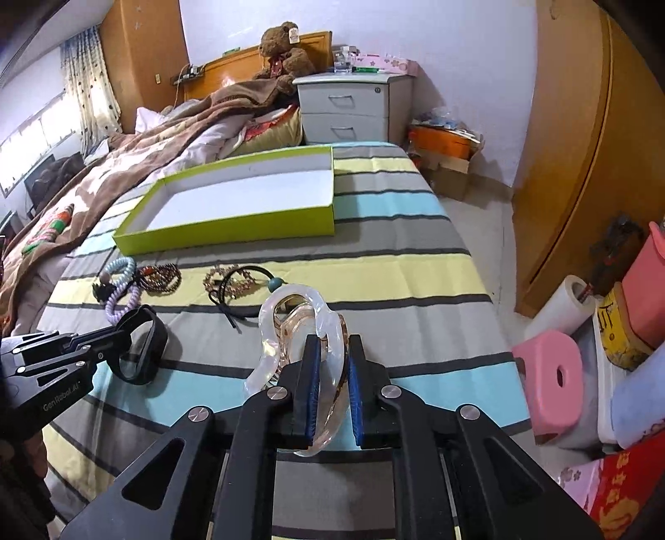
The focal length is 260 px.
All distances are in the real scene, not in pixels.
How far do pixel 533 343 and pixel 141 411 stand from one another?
74.1cm

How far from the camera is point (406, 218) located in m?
0.24

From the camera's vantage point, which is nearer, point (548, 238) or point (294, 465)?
point (294, 465)

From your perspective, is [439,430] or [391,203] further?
[391,203]

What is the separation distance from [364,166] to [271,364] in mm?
298

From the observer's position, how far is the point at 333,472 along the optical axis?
0.366ft

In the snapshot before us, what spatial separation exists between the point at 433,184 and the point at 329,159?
0.98 metres

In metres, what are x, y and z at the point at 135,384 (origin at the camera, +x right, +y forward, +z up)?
(-0.146, 0.139, -0.079)

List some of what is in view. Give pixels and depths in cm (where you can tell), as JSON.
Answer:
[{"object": "pink stool", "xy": [553, 374]}, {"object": "pink bin", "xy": [648, 291]}, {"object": "wristband", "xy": [144, 357], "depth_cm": 14.4}, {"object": "grey nightstand", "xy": [353, 108], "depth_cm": 81.8}]

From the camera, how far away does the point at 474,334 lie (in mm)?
157

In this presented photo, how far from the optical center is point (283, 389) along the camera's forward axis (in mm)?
79

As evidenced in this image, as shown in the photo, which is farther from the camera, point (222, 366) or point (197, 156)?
point (197, 156)

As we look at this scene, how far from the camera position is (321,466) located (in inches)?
4.50

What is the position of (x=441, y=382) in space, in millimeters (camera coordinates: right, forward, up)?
(69, 139, -64)

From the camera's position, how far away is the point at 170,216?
290mm

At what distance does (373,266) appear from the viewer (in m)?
0.21

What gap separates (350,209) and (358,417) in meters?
0.22

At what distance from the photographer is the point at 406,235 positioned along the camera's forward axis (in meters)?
0.23
